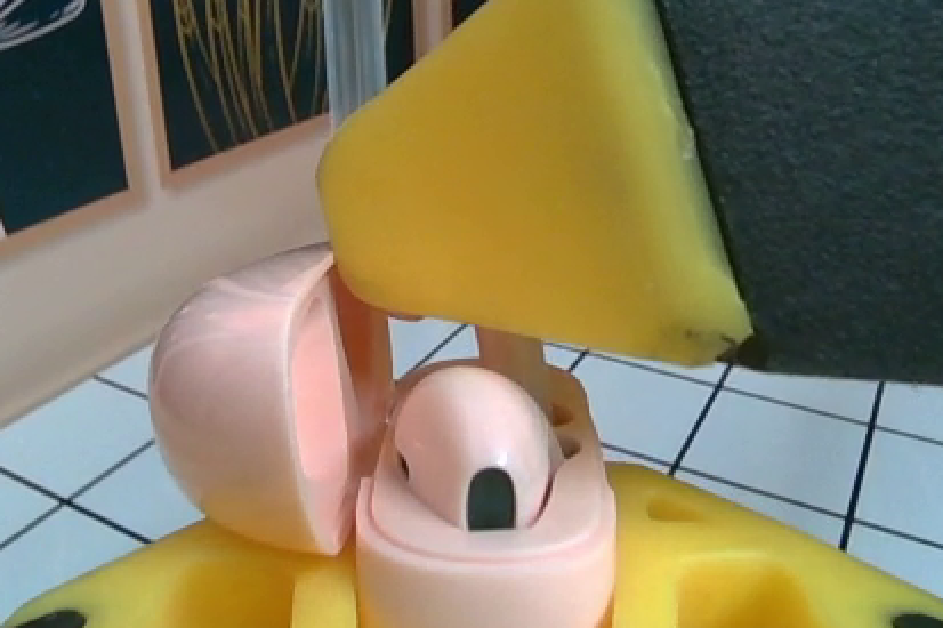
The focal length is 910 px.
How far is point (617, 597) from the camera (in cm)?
6.5
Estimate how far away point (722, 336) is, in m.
0.063
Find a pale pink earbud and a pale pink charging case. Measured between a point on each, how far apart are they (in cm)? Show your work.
Pale pink earbud: pixel (476, 464), depth ~ 6.7 cm
Pale pink charging case: pixel (485, 590), depth ~ 6.2 cm
Gap across the image ~ 0.7 cm
Depth gap = 6.7 - 6.2 = 0.5 cm
Straight-line distance = sqrt(gap across the image**2 + depth gap**2) = sqrt(0.7**2 + 0.5**2) = 0.9 cm
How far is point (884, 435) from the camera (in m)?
0.574
